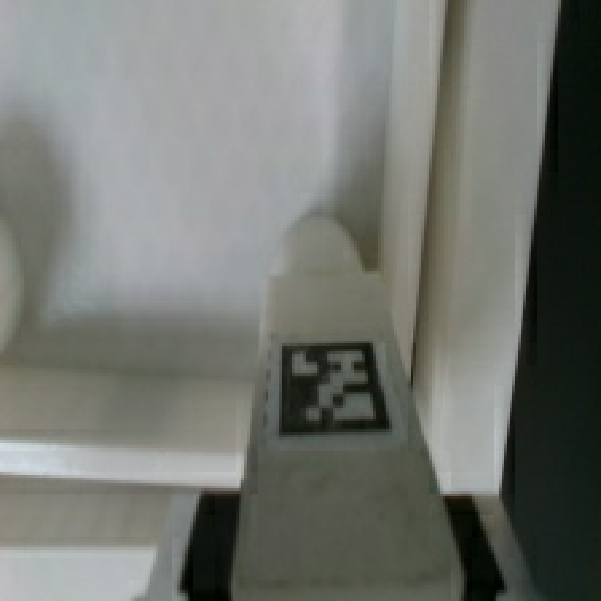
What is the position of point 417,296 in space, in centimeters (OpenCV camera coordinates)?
(3.1, 0.0, 11.6)

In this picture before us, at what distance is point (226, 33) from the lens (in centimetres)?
12.1

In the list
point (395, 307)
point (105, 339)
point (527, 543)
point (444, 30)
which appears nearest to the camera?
point (444, 30)

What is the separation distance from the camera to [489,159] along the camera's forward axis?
103mm

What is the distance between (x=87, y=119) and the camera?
0.126m

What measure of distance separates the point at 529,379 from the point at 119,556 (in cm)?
14.1

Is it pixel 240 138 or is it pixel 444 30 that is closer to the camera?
pixel 444 30

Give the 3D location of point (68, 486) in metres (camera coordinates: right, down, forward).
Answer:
(-0.079, 0.036, 0.143)

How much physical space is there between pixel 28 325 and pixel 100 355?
0.023m

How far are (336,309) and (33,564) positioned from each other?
4.31 inches

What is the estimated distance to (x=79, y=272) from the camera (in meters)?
0.136

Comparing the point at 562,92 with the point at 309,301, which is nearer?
the point at 309,301

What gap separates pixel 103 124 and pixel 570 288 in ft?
0.496

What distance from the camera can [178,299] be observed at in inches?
5.46

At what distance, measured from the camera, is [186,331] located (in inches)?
5.56

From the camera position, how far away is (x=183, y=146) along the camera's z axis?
0.128 metres

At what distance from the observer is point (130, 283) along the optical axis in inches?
5.41

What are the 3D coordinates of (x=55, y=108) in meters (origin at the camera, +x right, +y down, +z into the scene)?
(-0.073, -0.031, 0.125)

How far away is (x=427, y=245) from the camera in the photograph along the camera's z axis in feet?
0.373

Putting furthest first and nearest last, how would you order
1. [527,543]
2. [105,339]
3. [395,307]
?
[527,543]
[105,339]
[395,307]

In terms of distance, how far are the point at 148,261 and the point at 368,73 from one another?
0.076 meters

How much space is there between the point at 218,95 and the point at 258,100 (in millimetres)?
12
